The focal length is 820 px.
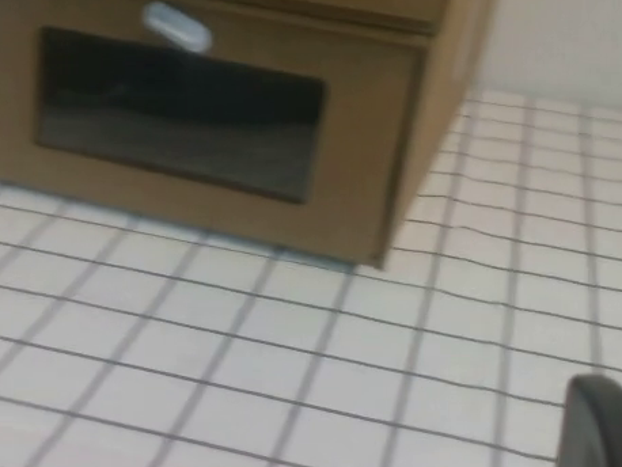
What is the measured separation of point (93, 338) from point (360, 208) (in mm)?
169

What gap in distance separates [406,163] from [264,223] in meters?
0.098

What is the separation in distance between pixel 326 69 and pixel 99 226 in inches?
6.99

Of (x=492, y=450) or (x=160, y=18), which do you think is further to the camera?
(x=160, y=18)

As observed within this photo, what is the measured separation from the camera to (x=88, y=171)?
52.3 centimetres

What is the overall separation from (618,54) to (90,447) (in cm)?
60.5

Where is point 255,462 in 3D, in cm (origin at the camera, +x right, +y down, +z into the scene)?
(-2.4, 10.0, 35.4)

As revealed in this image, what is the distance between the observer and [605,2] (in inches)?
29.06

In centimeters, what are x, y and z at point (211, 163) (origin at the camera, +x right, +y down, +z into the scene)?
(-6.0, -4.2, 49.6)

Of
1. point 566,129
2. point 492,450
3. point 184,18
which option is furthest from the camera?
point 566,129

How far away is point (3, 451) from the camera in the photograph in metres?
0.346

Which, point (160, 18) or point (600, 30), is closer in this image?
point (160, 18)

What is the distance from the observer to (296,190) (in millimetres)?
487

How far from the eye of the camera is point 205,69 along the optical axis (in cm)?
46.9

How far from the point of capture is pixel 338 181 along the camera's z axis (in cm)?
47.6

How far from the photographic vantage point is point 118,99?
0.495 metres

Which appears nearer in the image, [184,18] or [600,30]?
[184,18]

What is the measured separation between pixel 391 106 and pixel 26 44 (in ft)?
0.721

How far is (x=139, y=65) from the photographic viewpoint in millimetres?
481

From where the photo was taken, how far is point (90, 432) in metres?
0.360

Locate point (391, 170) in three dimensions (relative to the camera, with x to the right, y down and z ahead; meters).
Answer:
(0.046, -0.036, 0.466)

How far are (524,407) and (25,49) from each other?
348 millimetres

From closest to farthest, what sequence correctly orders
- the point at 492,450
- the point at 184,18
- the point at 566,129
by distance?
the point at 492,450 → the point at 184,18 → the point at 566,129
